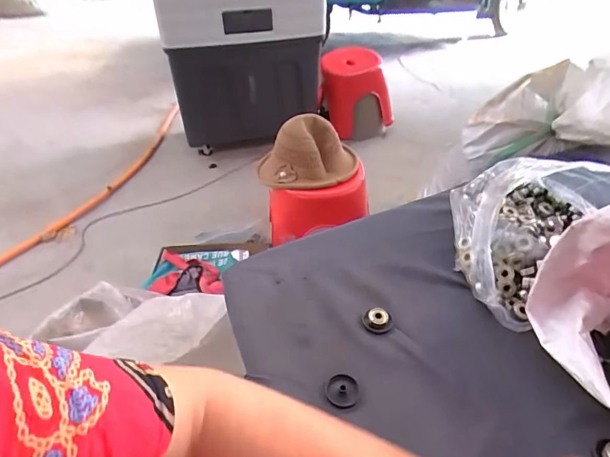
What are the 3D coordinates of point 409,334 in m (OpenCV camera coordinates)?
(0.116, 0.118, 0.458)

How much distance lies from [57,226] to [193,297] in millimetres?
980

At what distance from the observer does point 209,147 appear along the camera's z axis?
1.68m

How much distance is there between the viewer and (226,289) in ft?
1.63

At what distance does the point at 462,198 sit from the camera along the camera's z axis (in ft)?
1.87

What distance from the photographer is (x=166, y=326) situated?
63.0cm

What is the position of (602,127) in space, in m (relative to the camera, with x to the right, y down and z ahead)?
(0.472, -0.160, 0.657)

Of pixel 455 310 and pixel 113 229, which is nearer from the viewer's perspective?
pixel 455 310

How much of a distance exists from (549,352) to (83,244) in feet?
4.30

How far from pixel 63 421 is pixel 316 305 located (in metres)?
0.30

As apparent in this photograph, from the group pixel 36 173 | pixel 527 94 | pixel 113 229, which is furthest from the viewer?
pixel 36 173

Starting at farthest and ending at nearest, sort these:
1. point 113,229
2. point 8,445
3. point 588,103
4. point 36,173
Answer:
point 36,173 → point 113,229 → point 588,103 → point 8,445

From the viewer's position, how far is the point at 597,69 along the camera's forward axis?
0.70 metres

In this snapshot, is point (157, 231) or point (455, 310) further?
point (157, 231)

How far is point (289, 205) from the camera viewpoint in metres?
1.11

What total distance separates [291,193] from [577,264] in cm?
73.8

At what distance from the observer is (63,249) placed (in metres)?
1.31

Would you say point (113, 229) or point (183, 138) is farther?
point (183, 138)

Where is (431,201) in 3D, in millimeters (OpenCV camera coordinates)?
(198, -42, 646)

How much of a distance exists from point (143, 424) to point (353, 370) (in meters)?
0.22

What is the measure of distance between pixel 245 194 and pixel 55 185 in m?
0.74

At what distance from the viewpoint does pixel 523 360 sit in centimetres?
43.2

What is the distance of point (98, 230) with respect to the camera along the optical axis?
1.43 metres
